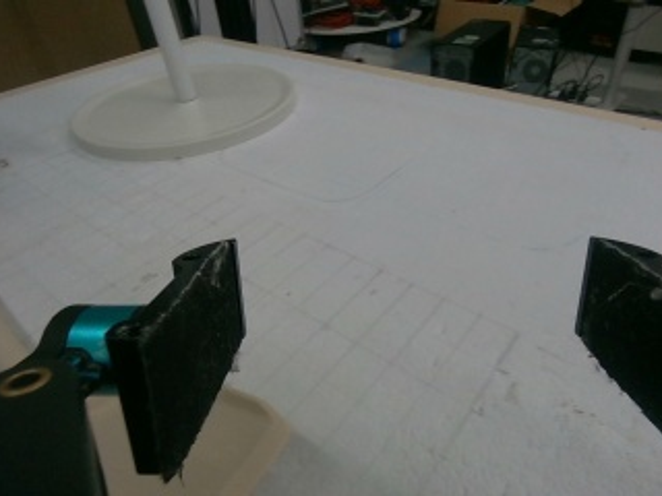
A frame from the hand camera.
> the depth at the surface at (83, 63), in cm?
167 cm
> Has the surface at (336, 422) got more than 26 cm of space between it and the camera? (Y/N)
N
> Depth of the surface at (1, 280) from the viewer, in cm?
27 cm
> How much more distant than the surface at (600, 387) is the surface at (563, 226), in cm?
8 cm
